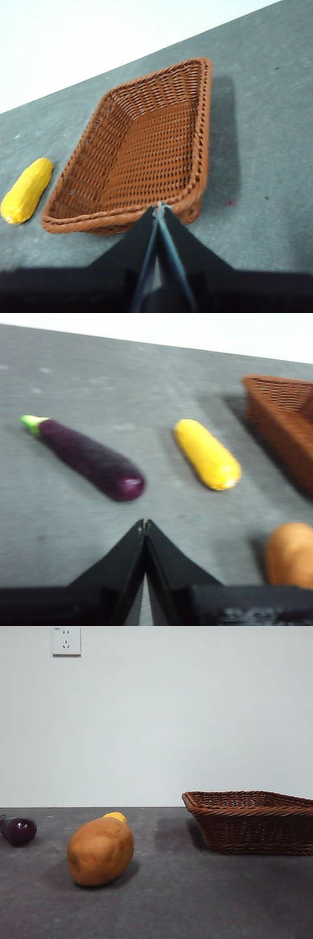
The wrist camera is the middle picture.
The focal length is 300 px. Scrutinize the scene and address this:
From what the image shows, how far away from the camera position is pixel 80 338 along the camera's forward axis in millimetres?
619

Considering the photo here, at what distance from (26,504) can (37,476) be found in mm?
40

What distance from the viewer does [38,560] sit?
24.5 cm

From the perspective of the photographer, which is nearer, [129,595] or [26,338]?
[129,595]

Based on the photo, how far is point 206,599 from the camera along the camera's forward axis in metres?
0.054

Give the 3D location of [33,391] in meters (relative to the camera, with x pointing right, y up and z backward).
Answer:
(-0.179, 0.113, -0.425)

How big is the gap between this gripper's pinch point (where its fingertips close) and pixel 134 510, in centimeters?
18.4

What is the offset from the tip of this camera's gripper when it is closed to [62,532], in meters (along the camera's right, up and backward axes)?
(-0.081, -0.031, -0.138)

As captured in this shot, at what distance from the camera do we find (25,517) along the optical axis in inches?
10.68

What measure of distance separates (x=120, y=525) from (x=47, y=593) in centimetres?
24.4

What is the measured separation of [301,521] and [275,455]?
5.12 inches

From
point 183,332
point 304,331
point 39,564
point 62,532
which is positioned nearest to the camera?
point 39,564

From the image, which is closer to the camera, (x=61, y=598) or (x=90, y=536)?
(x=61, y=598)

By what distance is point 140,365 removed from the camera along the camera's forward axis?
59.4cm

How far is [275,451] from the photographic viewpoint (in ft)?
1.584

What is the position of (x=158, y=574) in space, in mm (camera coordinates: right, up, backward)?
(1, -31, -88)

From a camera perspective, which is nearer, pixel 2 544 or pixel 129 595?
pixel 129 595

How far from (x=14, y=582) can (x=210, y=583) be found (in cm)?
20.1

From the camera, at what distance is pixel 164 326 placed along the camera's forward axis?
0.683 meters

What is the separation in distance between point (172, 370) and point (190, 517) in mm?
386

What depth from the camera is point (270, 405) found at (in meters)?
0.480

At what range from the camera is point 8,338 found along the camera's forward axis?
529 mm

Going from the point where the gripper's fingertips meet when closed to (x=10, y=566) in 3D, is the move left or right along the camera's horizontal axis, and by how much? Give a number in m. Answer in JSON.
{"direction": "left", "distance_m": 0.112}

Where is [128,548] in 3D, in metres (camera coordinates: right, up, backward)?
(-0.010, -0.027, -0.101)

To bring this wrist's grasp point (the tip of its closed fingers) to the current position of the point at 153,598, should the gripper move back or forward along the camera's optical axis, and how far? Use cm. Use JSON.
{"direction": "back", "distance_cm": 2.7}

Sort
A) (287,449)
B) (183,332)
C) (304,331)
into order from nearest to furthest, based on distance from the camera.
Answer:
1. (287,449)
2. (183,332)
3. (304,331)

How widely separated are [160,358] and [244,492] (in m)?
0.391
